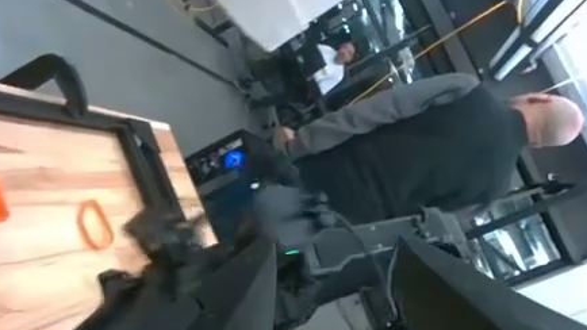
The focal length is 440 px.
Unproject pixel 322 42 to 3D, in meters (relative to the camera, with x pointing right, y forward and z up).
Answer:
(0.308, 4.633, 1.282)

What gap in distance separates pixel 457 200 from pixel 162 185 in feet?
2.821

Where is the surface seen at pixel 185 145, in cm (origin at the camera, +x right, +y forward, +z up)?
(-73.0, 300.4, 13.2)

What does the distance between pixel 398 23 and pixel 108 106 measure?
3288mm

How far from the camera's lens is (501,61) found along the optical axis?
353.7 centimetres

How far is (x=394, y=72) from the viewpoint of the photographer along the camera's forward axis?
4.618 metres

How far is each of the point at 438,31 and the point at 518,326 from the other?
495.6 centimetres

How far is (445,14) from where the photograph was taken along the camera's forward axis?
4.558m

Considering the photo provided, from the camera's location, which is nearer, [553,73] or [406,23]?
[553,73]

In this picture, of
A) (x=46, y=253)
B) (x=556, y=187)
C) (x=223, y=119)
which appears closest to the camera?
(x=46, y=253)

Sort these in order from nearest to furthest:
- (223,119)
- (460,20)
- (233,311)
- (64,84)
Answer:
(233,311), (64,84), (223,119), (460,20)

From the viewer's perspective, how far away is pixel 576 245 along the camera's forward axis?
4341mm

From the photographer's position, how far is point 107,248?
1.900 feet

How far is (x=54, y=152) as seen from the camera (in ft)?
1.866

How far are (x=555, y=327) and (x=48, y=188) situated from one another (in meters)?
0.575

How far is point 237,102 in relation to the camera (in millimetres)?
4587

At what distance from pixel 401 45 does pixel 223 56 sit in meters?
1.926

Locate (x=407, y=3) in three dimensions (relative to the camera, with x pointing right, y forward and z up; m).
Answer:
(1.218, 4.671, 1.717)

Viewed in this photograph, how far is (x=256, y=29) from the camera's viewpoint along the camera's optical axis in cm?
12.5

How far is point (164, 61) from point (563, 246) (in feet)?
13.811

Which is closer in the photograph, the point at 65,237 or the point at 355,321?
the point at 65,237

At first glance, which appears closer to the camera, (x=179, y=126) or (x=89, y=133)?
(x=89, y=133)

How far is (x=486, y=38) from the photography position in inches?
174.25
